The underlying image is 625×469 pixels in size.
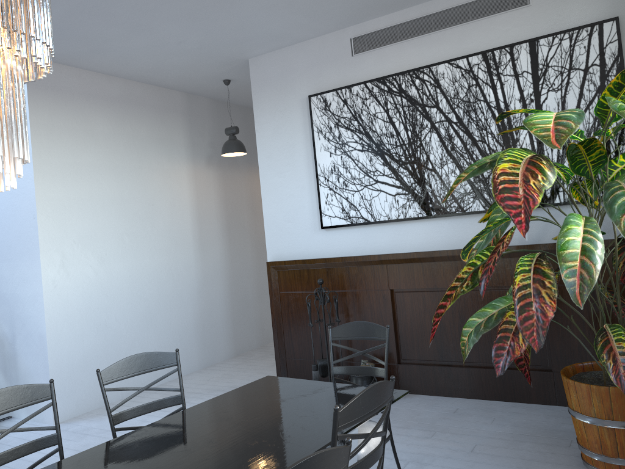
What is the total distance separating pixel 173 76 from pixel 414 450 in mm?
4434

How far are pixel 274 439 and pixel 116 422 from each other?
0.92 m

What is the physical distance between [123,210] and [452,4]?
3743 millimetres

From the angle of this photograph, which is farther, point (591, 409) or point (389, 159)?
point (389, 159)

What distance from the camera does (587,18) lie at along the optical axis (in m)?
3.92

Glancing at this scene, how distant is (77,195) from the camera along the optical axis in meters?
5.20

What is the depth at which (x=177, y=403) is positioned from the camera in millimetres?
2722

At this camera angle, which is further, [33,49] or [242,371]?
[242,371]

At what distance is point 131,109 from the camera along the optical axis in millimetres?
5860

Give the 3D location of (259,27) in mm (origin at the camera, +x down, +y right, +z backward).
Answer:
(-1629, -464, -4750)

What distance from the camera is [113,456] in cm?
206

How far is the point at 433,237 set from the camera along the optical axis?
4.57 meters

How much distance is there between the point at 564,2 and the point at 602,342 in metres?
2.60

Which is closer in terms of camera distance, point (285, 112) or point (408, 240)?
point (408, 240)

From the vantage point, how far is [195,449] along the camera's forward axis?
2.06 m

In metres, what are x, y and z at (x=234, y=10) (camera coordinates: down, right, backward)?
(-1.63, -0.63, -4.35)

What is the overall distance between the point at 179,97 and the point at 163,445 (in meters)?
5.04

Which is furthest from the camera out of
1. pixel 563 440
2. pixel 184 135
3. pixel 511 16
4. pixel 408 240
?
pixel 184 135

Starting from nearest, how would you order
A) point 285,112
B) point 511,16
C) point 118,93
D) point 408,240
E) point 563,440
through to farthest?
1. point 563,440
2. point 511,16
3. point 408,240
4. point 285,112
5. point 118,93

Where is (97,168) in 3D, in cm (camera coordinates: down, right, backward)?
(-45, -215, -542)

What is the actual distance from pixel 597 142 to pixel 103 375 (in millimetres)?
2633

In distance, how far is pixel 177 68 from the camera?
563 centimetres

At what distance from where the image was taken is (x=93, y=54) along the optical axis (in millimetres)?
5020
